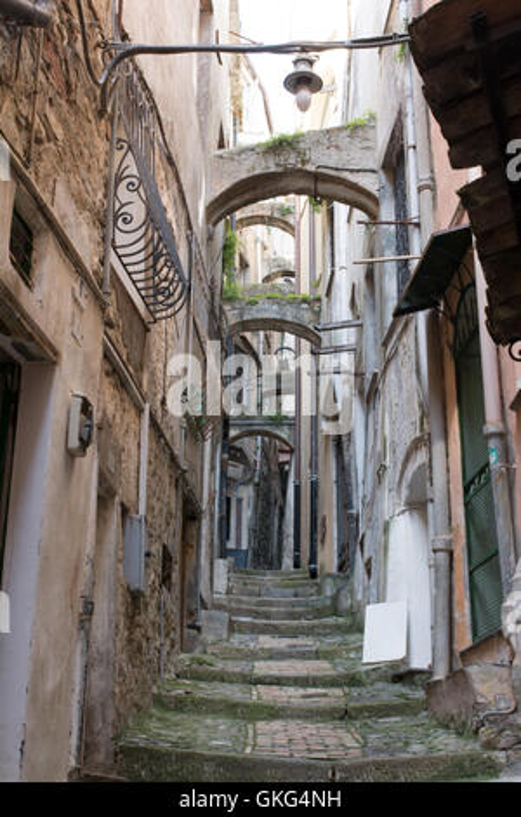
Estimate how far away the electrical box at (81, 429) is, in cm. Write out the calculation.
Edges: (81, 394), (79, 456)
Real size ≈ 30.4 cm
Size in the image = √((81 − 79)² + (456 − 394)²) = 62 px
Focal length ≈ 960 px
Depth = focal length × real size ÷ size in the image = 960 × 30.4 ÷ 62 = 470.7 cm
